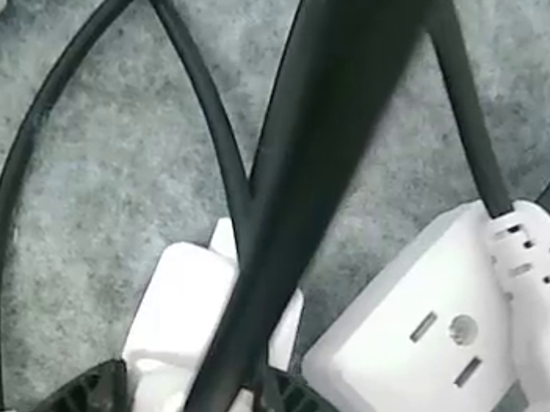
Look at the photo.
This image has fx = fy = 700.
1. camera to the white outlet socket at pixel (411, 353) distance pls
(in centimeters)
16.1 centimeters.
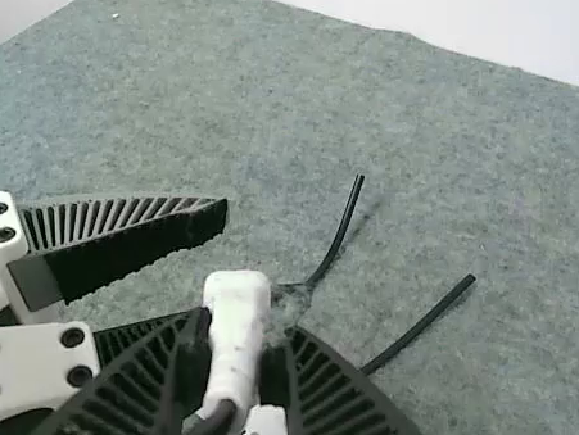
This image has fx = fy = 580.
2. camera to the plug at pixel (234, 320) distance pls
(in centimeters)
11.8 centimeters.
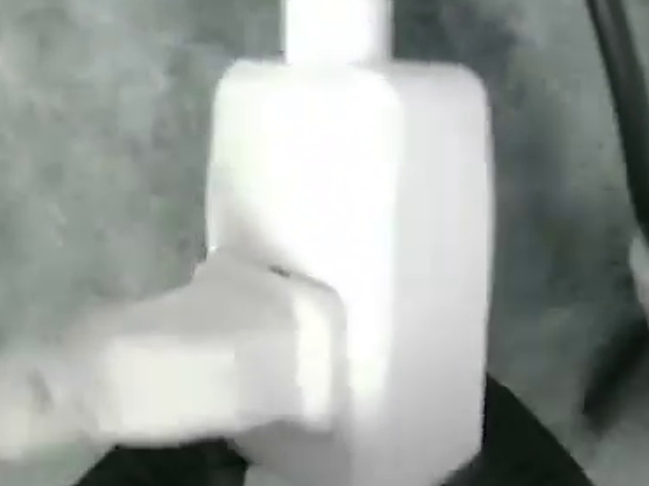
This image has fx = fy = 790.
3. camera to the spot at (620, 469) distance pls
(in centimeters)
11.7 centimeters.
